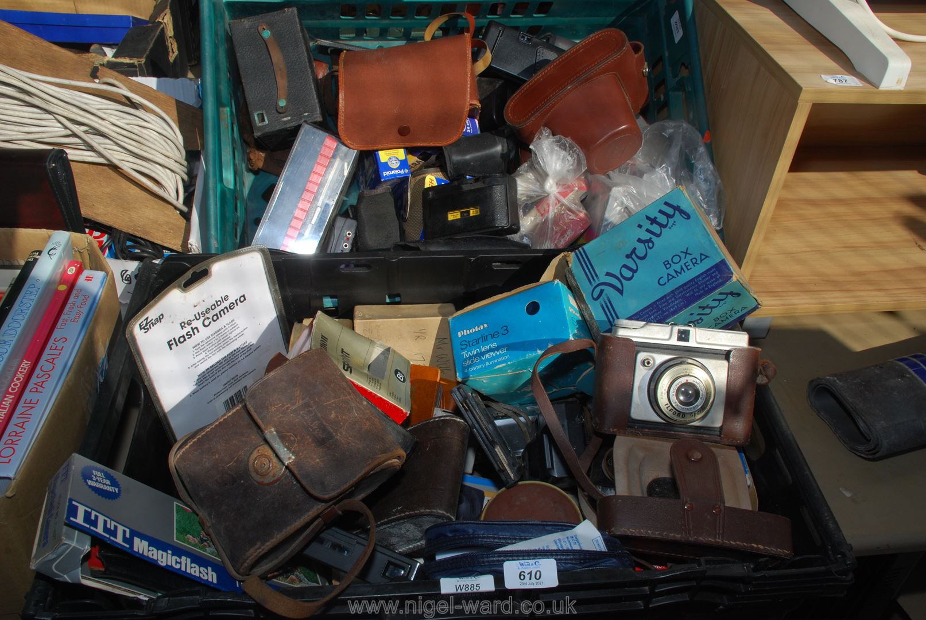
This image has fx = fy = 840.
Q: Find the distance between the ilford sporti camera at [676, 381] and the camera.
A. 37.9 cm
B. 21.7 cm
C. 66.3 cm
A: C
Q: Estimate the real-world distance between the plastic bag of items at [658, 178] and the blue cardboard box at [660, 271].
A. 16.4 cm
B. 9.3 cm
A: A
Q: Depth check: which is nearer the camera, the plastic bag of items at [658, 178] or the blue cardboard box at [660, 271]?
A. the plastic bag of items
B. the blue cardboard box
A: B
Q: i need the depth for the spot at [291, 412]
A. 88.6 cm
B. 183.7 cm
C. 127.6 cm
D. 61.5 cm
A: D
